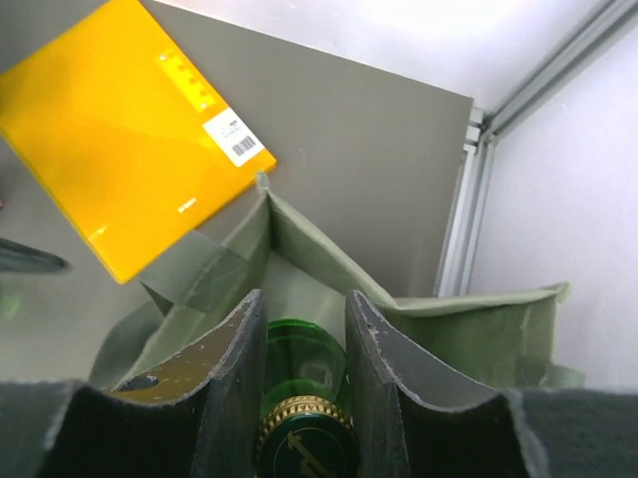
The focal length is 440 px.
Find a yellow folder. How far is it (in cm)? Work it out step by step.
Location: (137, 148)
Edge pixels: (47, 190), (198, 72)
Span in the image = √((198 - 47)² + (190 - 72)²) = 192 px
Real span ≈ 23.8 cm
Distance = focal length · real span / span in the image = 440 · 23.8 / 192 = 54.5 cm
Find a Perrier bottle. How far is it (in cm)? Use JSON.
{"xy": [308, 447], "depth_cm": 10.4}
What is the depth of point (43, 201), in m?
0.524
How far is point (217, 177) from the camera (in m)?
0.537
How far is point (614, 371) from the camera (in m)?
0.307
